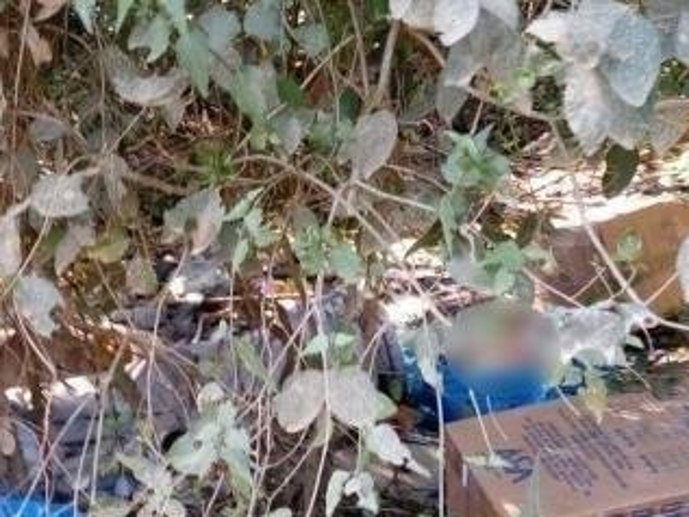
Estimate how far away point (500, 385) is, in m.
2.498
